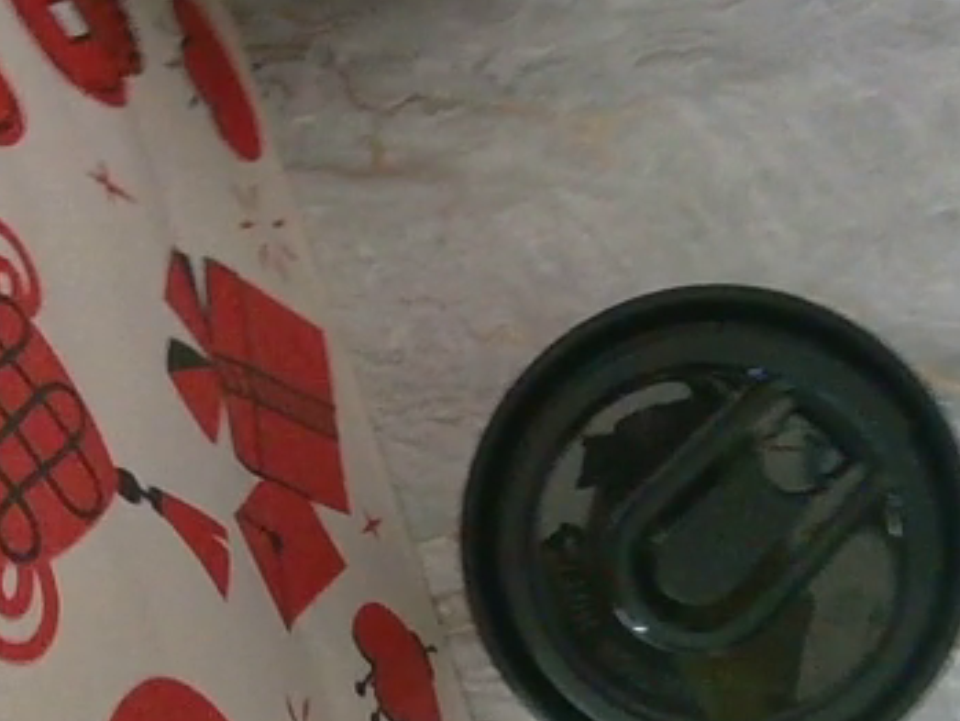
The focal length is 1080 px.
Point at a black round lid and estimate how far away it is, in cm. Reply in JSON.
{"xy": [722, 502], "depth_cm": 18.0}
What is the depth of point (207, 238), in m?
0.218
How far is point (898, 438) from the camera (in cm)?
17.5
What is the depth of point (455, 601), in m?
0.252
